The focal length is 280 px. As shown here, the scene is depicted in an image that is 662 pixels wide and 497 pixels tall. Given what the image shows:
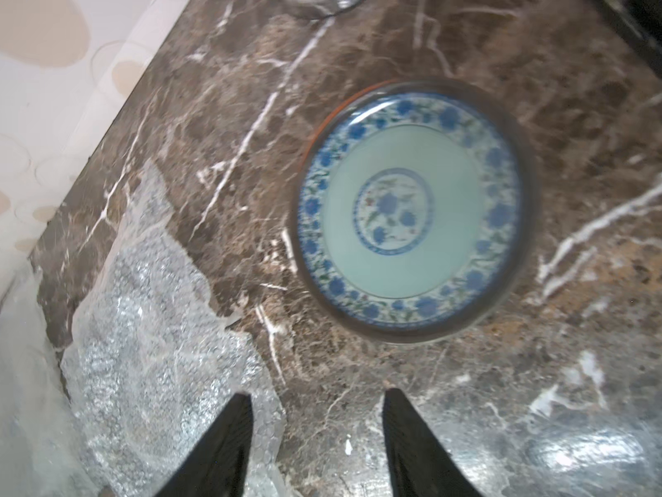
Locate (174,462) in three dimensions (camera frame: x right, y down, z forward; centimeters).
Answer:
(-18.0, 22.9, 31.0)

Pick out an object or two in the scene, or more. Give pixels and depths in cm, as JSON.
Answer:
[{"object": "dinner plates", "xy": [410, 207], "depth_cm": 18.1}]

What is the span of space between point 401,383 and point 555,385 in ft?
0.282

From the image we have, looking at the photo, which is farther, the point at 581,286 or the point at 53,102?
the point at 53,102

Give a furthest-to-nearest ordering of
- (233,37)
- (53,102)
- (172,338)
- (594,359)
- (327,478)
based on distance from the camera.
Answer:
(53,102) → (172,338) → (233,37) → (327,478) → (594,359)

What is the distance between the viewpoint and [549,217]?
0.165 m

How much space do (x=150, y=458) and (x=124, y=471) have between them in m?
0.065

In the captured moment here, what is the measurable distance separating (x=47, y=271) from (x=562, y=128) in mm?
726

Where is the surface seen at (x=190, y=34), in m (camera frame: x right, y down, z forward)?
(-0.160, -0.227, 0.305)

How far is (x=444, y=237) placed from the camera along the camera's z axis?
170mm

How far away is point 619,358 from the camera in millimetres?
152

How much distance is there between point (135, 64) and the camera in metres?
0.369

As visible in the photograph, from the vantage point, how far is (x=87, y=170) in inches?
16.28

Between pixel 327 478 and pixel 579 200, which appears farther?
pixel 327 478

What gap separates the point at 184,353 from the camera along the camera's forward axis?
0.304m

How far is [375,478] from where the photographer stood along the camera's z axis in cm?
20.8

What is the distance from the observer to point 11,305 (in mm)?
534

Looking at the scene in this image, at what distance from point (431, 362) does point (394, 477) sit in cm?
11.7
